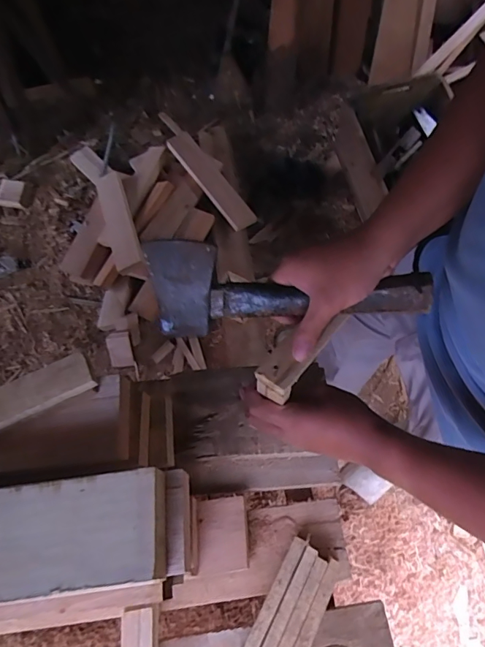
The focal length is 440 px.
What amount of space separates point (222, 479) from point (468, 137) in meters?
0.465

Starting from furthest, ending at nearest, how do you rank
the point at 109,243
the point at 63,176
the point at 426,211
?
the point at 63,176
the point at 109,243
the point at 426,211

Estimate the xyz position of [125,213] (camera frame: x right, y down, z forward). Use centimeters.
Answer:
(-38.0, -36.4, 151.1)

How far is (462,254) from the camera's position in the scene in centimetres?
37.1

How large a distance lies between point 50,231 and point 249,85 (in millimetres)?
873

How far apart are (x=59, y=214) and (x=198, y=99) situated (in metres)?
0.725

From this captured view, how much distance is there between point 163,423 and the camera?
52.2 cm

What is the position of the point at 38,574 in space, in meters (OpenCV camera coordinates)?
(-0.144, 0.180, 0.330)

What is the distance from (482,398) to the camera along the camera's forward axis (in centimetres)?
43.9

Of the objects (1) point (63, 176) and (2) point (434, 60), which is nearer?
(2) point (434, 60)

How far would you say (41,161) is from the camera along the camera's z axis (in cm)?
171.2

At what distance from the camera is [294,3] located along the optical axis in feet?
4.806

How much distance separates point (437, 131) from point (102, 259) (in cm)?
127.7

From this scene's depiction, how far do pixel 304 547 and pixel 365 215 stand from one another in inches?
47.53

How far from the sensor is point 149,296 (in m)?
1.388

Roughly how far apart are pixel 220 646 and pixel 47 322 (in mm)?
1192

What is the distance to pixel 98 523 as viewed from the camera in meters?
0.342

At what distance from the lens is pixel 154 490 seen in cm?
35.0

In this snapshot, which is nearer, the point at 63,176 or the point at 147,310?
the point at 147,310

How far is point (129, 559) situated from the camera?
1.078 ft

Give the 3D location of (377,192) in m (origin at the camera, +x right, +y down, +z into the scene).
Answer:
(0.392, -0.375, 1.237)

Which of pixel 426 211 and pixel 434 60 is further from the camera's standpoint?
pixel 434 60

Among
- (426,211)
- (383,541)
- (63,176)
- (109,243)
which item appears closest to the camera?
(426,211)
